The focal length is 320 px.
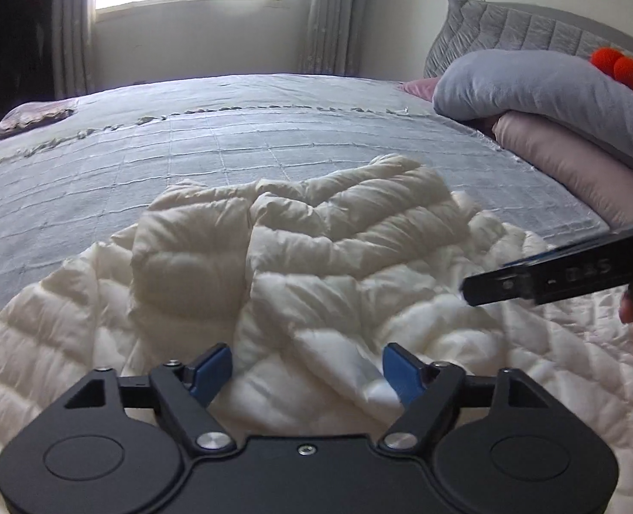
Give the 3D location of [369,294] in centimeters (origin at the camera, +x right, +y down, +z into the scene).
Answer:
(3.2, 2.3, 19.1)

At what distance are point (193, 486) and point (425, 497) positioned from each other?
0.137 feet

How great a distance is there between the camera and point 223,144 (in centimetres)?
45.9

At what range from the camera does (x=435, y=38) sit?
1516mm

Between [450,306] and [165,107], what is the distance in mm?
779

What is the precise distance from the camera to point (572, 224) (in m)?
0.439

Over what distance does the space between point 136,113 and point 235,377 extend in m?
0.752

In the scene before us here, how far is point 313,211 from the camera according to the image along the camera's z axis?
0.720 ft

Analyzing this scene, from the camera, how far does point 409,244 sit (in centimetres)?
22.8

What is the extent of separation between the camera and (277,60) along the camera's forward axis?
206.3cm

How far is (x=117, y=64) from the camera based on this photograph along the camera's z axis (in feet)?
5.174

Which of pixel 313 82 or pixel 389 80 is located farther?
pixel 389 80

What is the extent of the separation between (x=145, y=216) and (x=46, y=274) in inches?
5.46

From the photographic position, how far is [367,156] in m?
0.485

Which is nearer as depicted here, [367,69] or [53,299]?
[53,299]

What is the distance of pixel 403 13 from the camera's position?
1.672 m

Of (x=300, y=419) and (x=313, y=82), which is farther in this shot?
(x=313, y=82)

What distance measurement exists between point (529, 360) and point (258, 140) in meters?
0.470

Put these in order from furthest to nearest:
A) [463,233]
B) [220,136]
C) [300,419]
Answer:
[220,136] > [463,233] > [300,419]

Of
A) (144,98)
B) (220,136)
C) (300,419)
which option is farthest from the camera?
(144,98)

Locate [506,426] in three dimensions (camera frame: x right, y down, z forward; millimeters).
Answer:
(44, 38, 56)

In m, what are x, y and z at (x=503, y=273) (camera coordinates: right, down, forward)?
(0.101, 0.008, 0.151)

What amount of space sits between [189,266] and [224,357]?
0.067 meters
